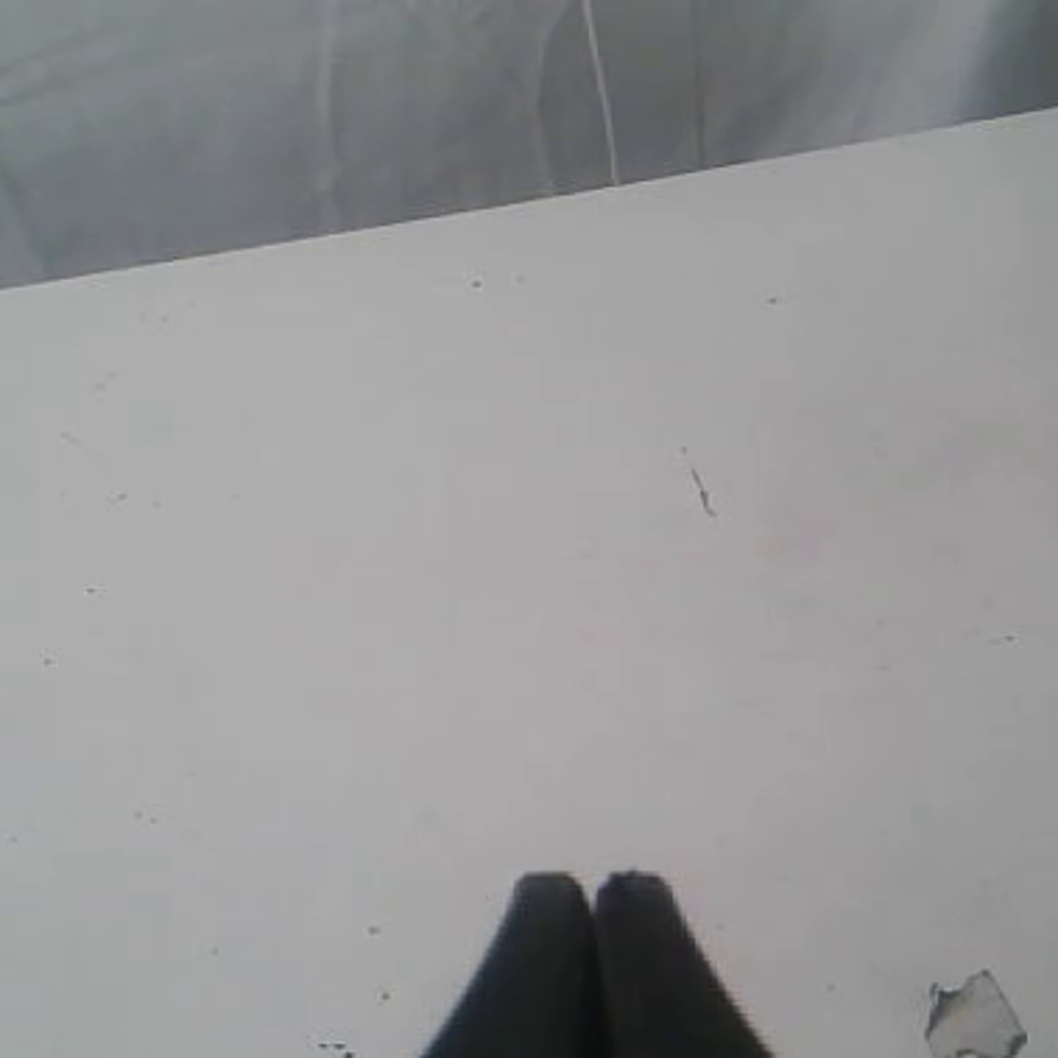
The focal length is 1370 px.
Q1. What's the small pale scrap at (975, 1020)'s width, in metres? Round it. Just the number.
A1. 0.02

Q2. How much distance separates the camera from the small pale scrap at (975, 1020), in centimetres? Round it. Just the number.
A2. 29

